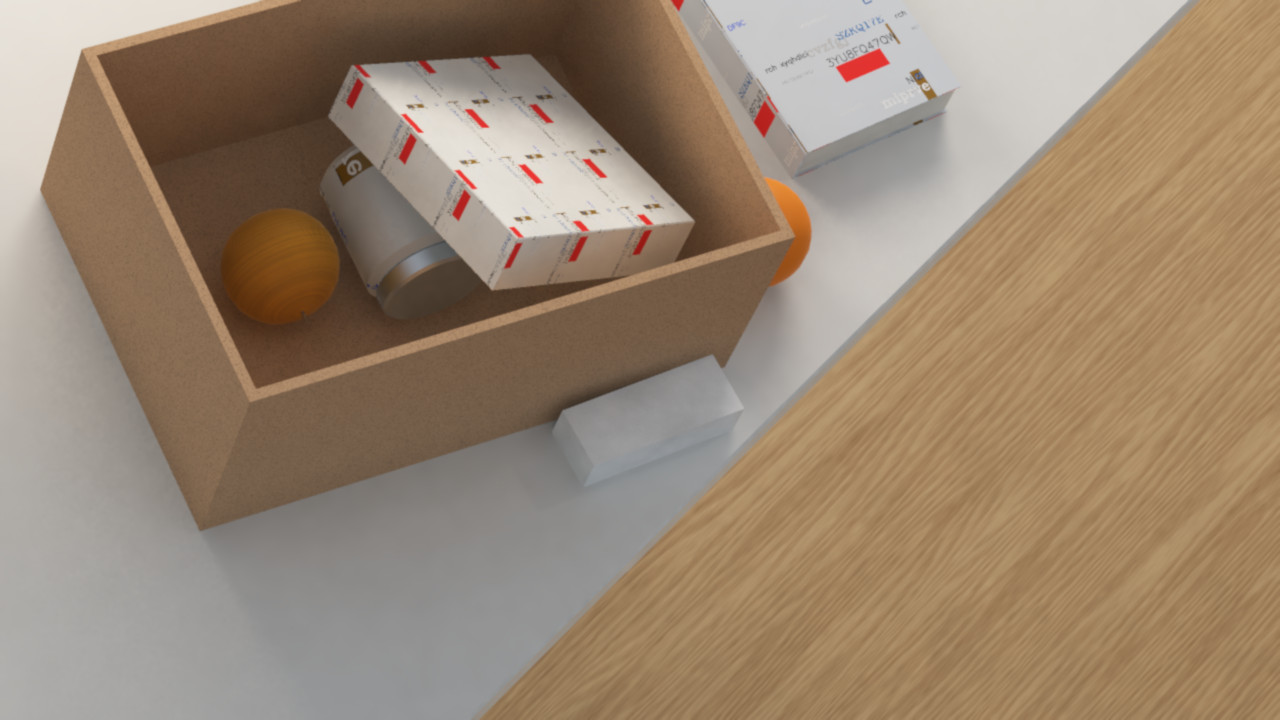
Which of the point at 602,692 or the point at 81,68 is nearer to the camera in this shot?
the point at 81,68

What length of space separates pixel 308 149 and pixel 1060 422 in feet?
3.506

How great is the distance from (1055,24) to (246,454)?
74.4 centimetres

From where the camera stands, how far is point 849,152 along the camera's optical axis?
3.539m

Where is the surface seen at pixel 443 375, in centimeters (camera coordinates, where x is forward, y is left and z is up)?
(323.1, 12.1, -1.0)

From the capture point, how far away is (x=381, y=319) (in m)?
3.381

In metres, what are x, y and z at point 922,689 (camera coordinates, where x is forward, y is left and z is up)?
(4.161, -0.224, -0.262)

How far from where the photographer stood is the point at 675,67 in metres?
3.358

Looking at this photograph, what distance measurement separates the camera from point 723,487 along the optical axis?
4207 mm

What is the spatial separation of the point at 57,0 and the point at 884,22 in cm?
56.1

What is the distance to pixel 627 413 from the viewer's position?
3.361m

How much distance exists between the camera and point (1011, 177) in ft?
11.695

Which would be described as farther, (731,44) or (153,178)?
(731,44)

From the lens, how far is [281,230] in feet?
10.847

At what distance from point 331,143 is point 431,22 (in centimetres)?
11.1

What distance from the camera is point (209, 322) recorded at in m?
3.157

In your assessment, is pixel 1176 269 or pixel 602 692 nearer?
pixel 602 692
